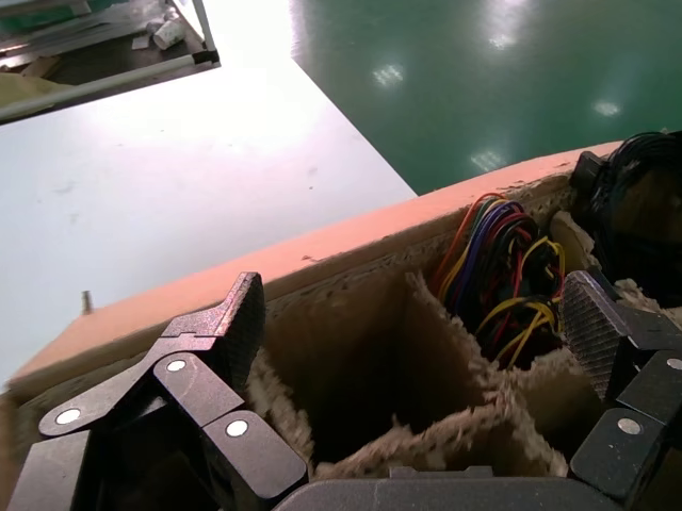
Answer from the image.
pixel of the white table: [139, 171]
